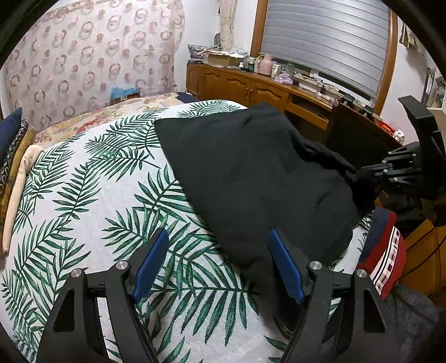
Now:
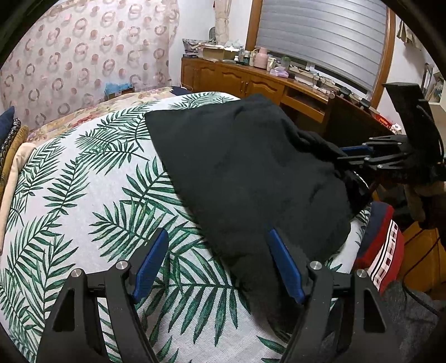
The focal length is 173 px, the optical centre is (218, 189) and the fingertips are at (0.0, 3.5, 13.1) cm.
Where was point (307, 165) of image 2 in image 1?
[312, 174]
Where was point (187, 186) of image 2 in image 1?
[195, 193]
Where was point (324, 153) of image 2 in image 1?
[329, 162]
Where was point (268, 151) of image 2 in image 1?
[276, 161]
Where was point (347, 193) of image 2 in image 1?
[353, 200]
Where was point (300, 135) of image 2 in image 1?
[306, 146]
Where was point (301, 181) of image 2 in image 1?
[306, 189]
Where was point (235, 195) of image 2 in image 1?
[243, 203]
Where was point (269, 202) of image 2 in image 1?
[277, 210]
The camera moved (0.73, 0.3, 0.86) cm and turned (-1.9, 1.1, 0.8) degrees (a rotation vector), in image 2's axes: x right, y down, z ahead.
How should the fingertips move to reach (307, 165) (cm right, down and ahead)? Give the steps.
Same point in image 1: (312, 174)
Lens distortion: too large to triangulate
Depth ≈ 18.6 cm
Right of the camera ≈ 10.7 cm
Down from the camera ≈ -2.8 cm
Offset = (right, down, depth) − fingertips = (10.7, -2.8, 18.6) − (0.0, 3.5, 13.1) = (10.7, -6.3, 5.5) cm
Between the fingers? no
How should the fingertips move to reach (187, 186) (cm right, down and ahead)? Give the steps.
Same point in image 1: (195, 193)
Lens distortion: small
With the camera's turn undone = (195, 193) rotated by (1.9, -1.1, -0.8) degrees = (192, 188)
Parallax in x = 192 − 187 = 5 px, too small to triangulate
Depth ≈ 16.4 cm
Right of the camera = (x − centre x) × depth ÷ focal length = (187 − 218) × 16.4 ÷ 173 = -2.9 cm
Down from the camera = (y − centre y) × depth ÷ focal length = (186 − 189) × 16.4 ÷ 173 = -0.3 cm
Offset = (right, down, depth) − fingertips = (-2.9, -0.3, 16.4) − (0.0, 3.5, 13.1) = (-2.9, -3.8, 3.3) cm
Between the fingers? no
